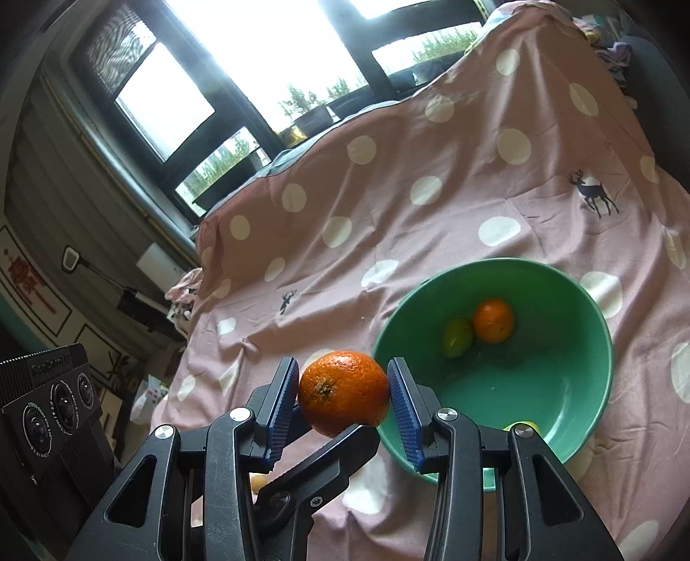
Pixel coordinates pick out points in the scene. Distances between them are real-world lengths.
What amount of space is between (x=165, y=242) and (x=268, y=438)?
4.720ft

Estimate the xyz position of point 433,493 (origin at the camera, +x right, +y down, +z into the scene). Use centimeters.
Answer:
(7.9, 17.5, 17.9)

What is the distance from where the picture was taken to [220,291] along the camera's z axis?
716mm

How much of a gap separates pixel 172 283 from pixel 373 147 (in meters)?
1.142

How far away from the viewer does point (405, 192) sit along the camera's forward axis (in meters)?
0.487

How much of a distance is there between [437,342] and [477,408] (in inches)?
3.30

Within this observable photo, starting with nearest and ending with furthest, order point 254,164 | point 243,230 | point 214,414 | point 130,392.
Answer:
point 214,414 → point 243,230 → point 254,164 → point 130,392

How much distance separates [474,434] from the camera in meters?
0.065

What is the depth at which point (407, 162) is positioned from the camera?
1.602 feet

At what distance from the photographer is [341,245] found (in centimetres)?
52.5

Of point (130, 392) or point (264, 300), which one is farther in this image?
point (130, 392)

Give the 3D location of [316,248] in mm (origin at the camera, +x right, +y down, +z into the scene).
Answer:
(-59, -101, 554)

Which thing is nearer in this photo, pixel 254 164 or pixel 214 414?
pixel 214 414

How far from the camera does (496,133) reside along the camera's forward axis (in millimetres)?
366

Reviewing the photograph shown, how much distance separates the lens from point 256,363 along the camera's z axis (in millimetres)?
445

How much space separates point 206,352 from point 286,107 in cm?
115.0

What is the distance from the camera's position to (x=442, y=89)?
41.1cm

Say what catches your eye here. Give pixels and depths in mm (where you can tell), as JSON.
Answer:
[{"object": "green bowl", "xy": [573, 298]}, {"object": "green fruit", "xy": [458, 338], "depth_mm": 253}]
